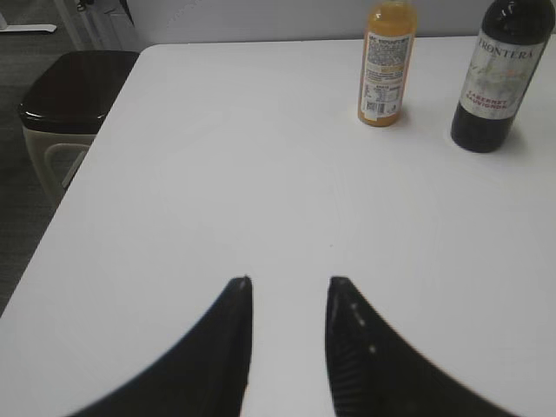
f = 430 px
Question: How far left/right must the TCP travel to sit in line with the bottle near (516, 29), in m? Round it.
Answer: Measured left/right from the fingertips, the bottle near (516, 29) sits 0.19 meters to the right.

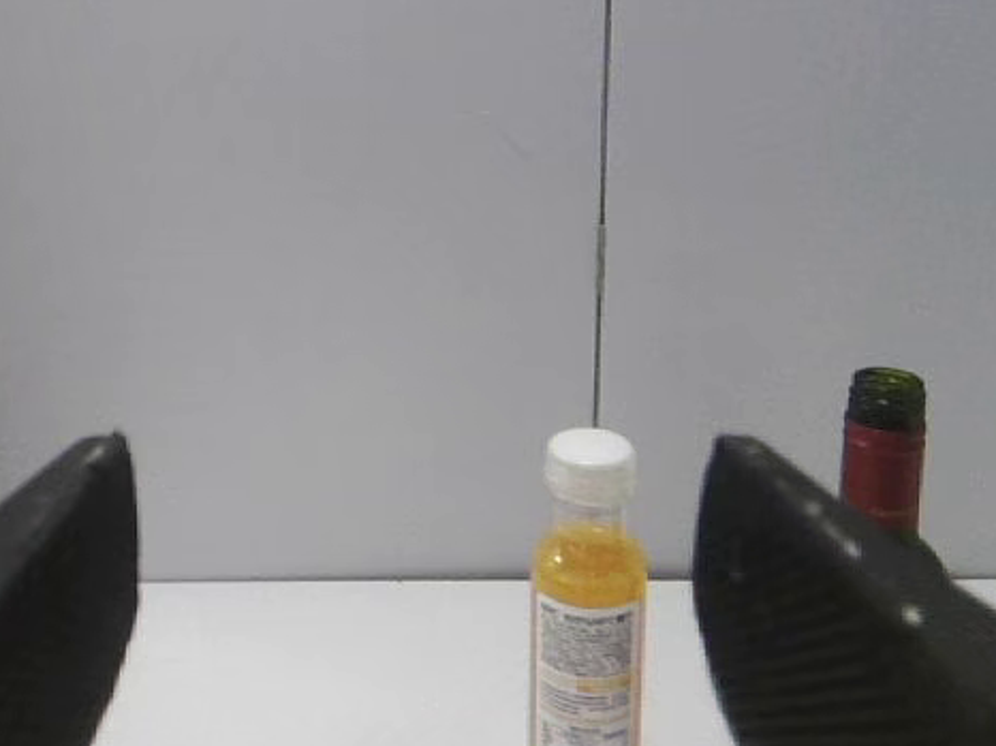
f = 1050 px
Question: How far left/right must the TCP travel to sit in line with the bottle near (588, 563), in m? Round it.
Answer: Measured left/right from the fingertips, the bottle near (588, 563) sits 0.08 meters to the right.

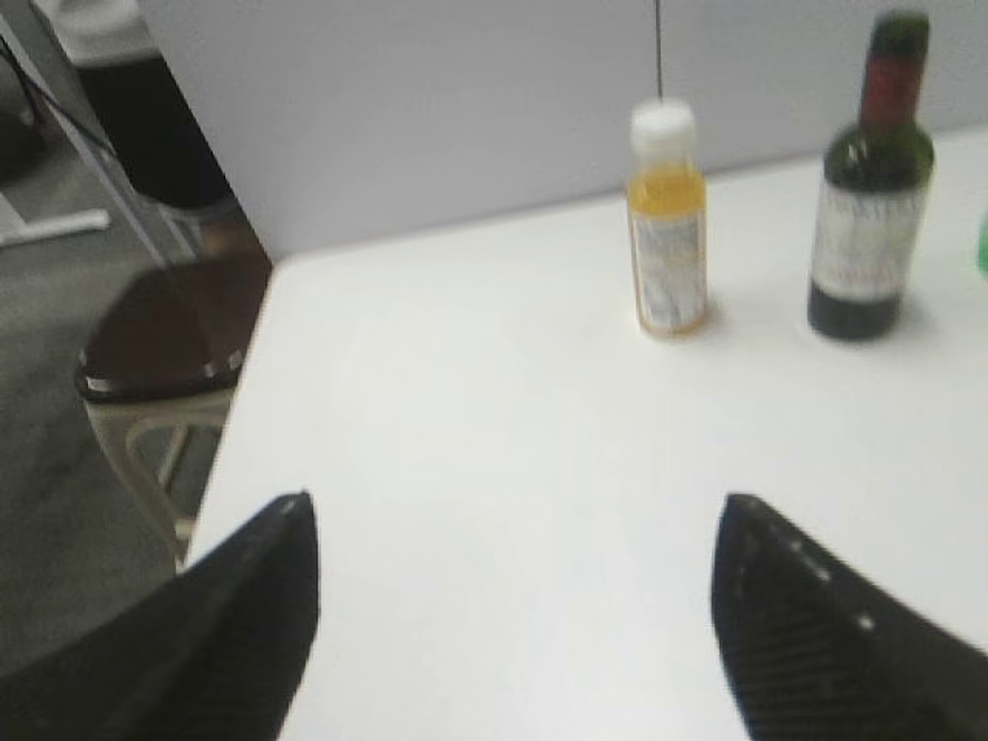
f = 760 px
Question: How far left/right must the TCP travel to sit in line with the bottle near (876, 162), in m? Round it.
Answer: Measured left/right from the fingertips, the bottle near (876, 162) sits 0.19 meters to the right.

